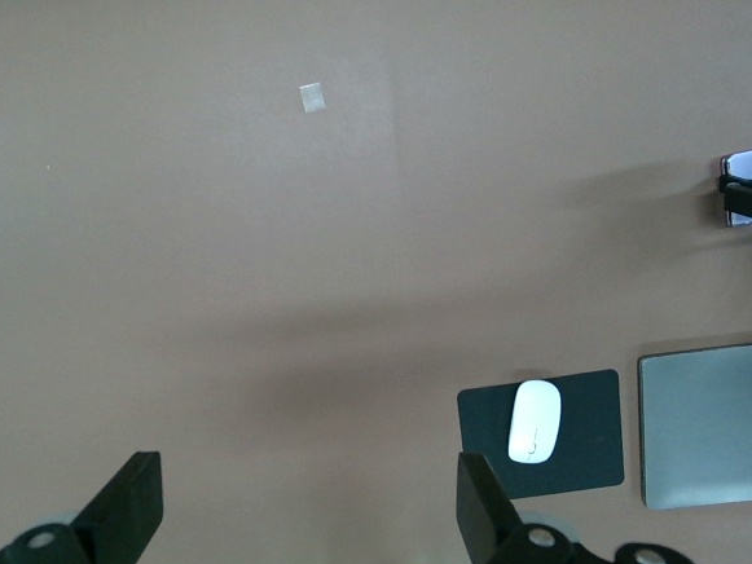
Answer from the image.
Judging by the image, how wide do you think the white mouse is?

61 millimeters

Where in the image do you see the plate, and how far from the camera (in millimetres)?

not in frame

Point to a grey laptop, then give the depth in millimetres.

column 695, row 424, 639 millimeters

